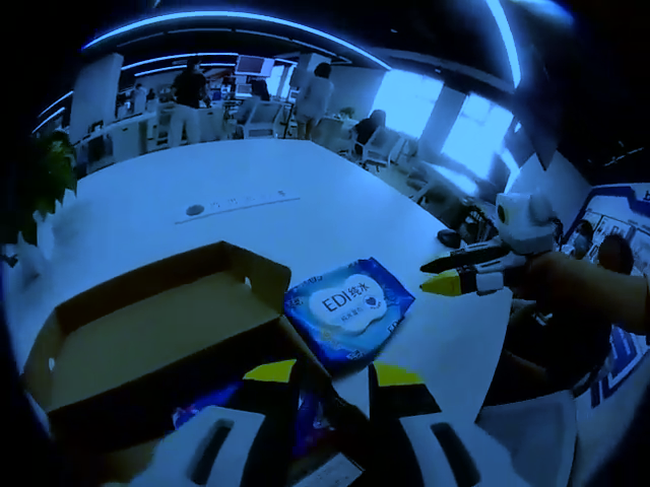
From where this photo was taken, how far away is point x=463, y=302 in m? Approx. 0.391 m.
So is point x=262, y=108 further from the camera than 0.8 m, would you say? Yep.
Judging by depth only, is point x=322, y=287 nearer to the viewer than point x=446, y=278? Nope.
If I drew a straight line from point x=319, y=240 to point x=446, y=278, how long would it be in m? Approx. 0.244 m.
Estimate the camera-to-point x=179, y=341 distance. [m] Approx. 0.126 m.
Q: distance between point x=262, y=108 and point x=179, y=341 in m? Approx. 2.511 m.
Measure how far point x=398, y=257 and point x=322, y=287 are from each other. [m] Approx. 0.228 m.
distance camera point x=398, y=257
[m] Approx. 0.435 m.
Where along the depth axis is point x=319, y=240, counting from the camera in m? Approx. 0.395 m.
